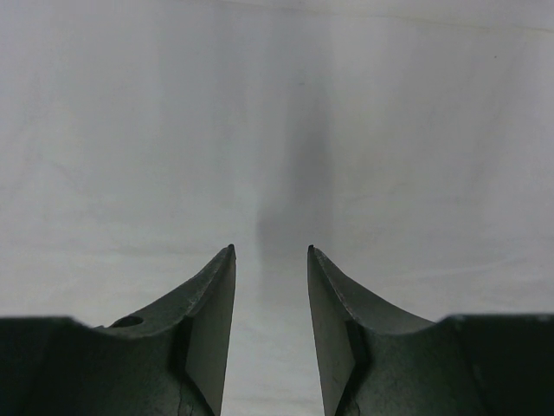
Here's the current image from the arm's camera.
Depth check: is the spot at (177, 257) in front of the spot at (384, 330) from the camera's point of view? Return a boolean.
False

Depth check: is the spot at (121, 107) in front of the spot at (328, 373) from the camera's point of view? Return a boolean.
False

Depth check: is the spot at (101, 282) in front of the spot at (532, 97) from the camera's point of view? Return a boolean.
False

